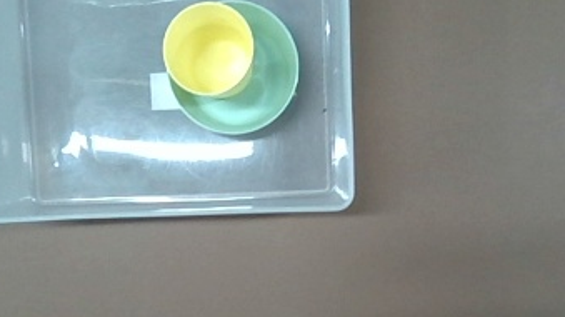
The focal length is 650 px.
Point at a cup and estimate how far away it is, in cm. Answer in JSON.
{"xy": [207, 47], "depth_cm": 55.2}
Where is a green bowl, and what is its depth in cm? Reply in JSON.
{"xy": [240, 114], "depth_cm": 58.5}
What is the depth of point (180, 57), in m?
0.545
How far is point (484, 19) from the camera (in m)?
0.627
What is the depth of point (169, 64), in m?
0.538
